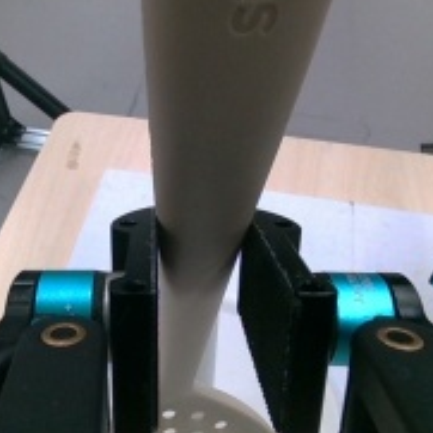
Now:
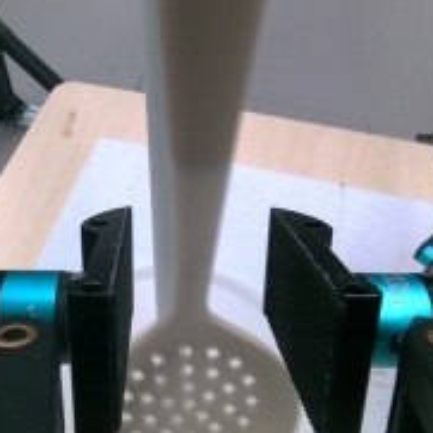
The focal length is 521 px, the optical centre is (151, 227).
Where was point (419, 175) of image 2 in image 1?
[427, 187]
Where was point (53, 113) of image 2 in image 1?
[58, 145]
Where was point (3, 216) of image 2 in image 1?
[15, 254]
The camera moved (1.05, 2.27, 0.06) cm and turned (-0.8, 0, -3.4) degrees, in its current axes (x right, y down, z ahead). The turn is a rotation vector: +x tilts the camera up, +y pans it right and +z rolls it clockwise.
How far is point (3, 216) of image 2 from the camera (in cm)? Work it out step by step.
Same point in image 1: (15, 254)
Lens distortion: small
Corrected for the turn = (15, 254) rotated by (0.8, 0, 3.4) degrees = (14, 239)
Parallax in y = 239 - 216 = 23 px
Pixels from centre = 239 - 227 = 12 px
Depth = (focal length · move down - pixels from centre · move ahead) / parallax = (521 · 2.27 - 12 · 0.06) / 23 = (1182.67 - 0.72) / 23 = 1181.95 / 23 = 51.4 cm
